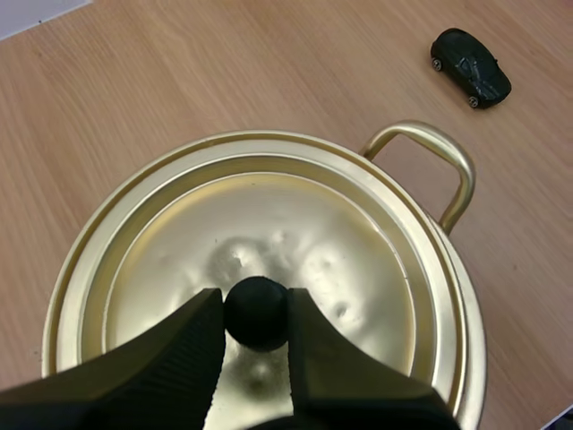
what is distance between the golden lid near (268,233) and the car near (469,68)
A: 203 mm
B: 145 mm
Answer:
A
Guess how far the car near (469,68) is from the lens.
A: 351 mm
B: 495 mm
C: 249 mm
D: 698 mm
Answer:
C
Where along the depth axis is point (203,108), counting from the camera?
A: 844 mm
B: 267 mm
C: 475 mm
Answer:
B
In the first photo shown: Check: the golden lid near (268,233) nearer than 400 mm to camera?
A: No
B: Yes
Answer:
B
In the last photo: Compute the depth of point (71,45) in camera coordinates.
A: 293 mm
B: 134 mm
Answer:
A
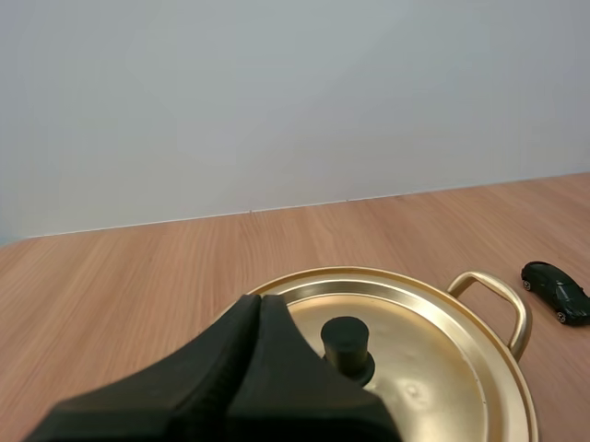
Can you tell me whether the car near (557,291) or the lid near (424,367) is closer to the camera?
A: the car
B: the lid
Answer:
B
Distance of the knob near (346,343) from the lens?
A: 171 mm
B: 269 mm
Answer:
A
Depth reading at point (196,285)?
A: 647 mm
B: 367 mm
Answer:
B
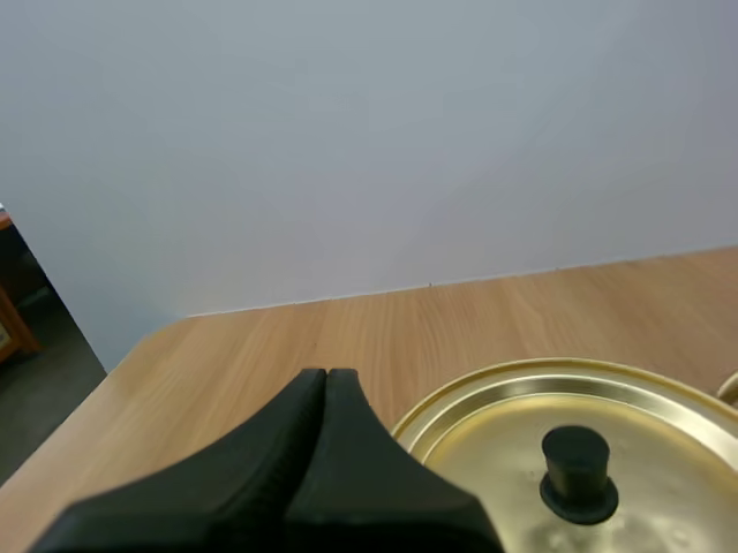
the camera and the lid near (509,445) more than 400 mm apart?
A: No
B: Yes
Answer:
A
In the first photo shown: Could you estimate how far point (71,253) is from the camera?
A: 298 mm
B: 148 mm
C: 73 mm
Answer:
B
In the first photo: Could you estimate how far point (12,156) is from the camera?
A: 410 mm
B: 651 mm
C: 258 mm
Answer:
C
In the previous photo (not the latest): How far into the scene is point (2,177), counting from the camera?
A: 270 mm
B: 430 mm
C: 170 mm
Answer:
B
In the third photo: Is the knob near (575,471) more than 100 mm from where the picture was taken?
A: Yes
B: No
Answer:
A
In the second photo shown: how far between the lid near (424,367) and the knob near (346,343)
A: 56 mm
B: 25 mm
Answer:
A
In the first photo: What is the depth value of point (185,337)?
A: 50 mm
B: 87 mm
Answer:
B
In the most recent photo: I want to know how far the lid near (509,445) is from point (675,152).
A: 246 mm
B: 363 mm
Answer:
B
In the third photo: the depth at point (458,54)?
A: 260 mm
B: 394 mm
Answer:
B
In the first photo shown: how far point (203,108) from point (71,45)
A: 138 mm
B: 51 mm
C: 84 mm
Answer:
A
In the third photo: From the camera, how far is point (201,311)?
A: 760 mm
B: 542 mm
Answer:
B
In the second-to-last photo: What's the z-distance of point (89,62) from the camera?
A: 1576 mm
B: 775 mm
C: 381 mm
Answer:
C
